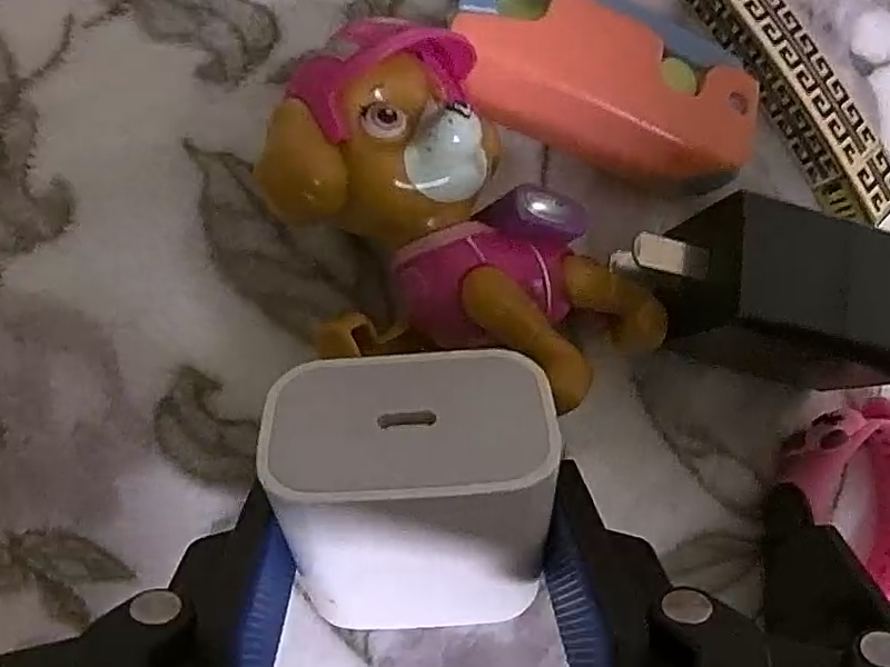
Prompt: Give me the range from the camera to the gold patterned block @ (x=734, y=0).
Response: 14.2 cm

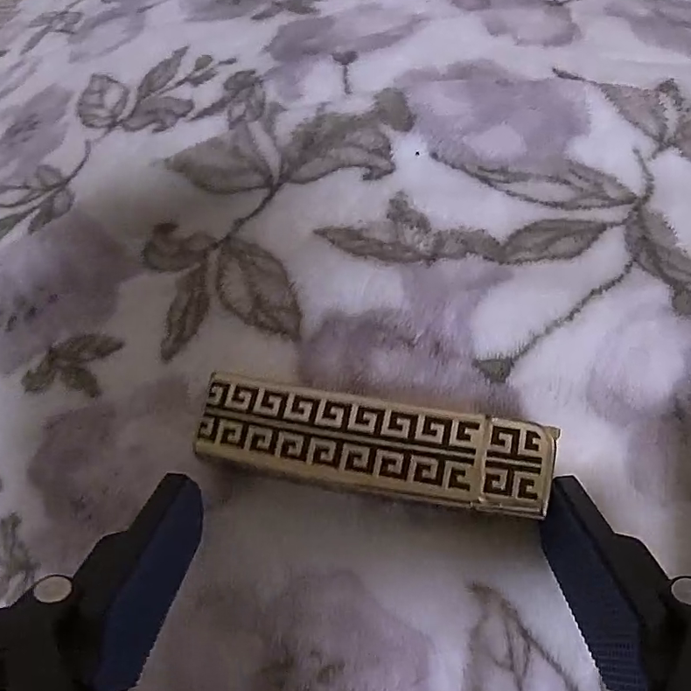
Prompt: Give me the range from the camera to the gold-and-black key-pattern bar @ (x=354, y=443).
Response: 11.1 cm

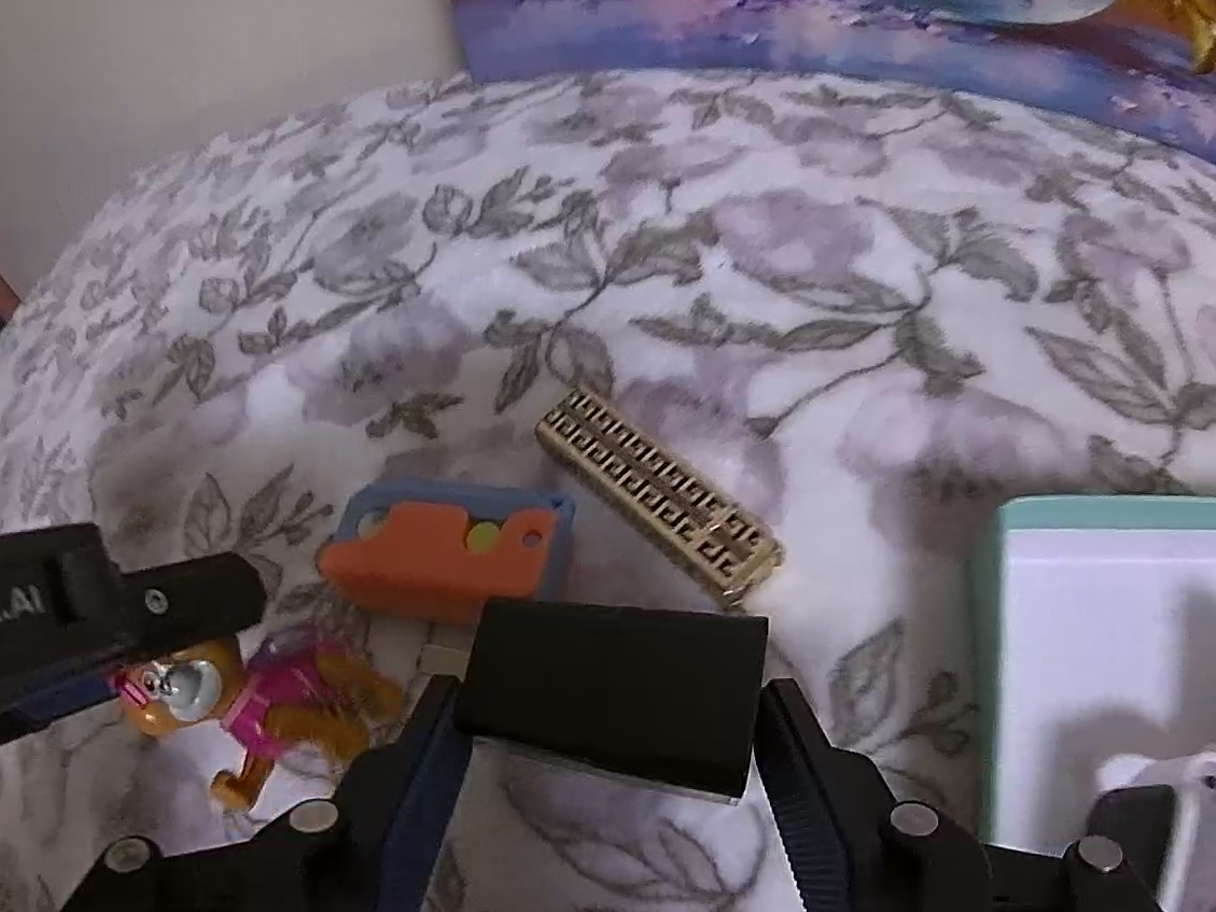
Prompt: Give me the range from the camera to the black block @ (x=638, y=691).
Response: 9.9 cm

